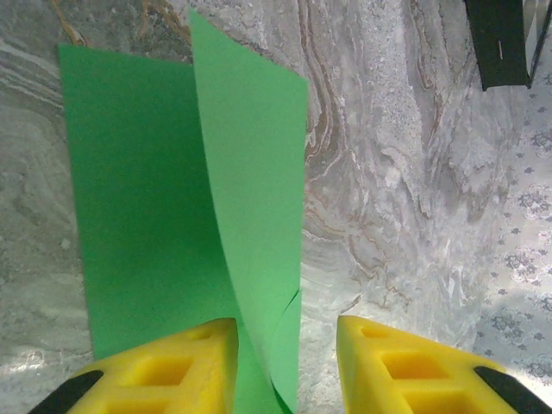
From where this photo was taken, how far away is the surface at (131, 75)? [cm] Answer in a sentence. The range from the camera to the surface at (131, 75) is 10 cm.
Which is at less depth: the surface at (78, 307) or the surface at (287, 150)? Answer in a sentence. Looking at the surface at (78, 307) and the surface at (287, 150), what sits nearer the lens is the surface at (78, 307).
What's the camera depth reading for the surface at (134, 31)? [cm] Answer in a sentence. Relative to the camera, the surface at (134, 31) sits at a depth of 10 cm.
